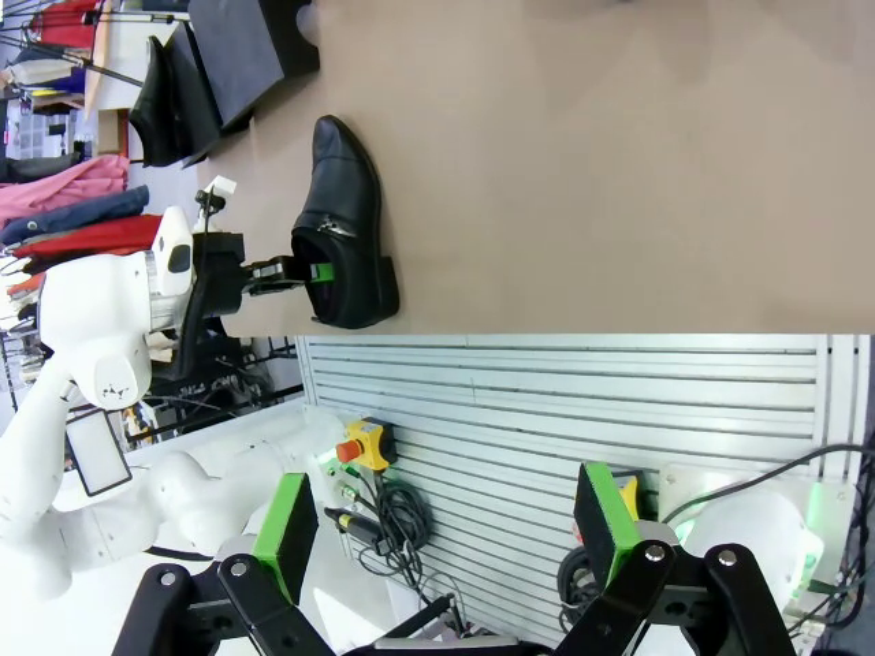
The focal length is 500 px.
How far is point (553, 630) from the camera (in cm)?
73.1
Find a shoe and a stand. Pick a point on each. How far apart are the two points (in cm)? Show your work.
Shoe: pixel (342, 226), depth ≈ 54.4 cm
Stand: pixel (246, 53), depth ≈ 59.4 cm
Offset across the image ≈ 32.6 cm
Depth offset = 59.4 - 54.4 = 5.0 cm
Straight-line distance = √(offset across the image² + depth offset²) = √(32.6² + 5.0²) = 33.0 cm
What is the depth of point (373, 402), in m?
0.932
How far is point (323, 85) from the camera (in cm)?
60.9
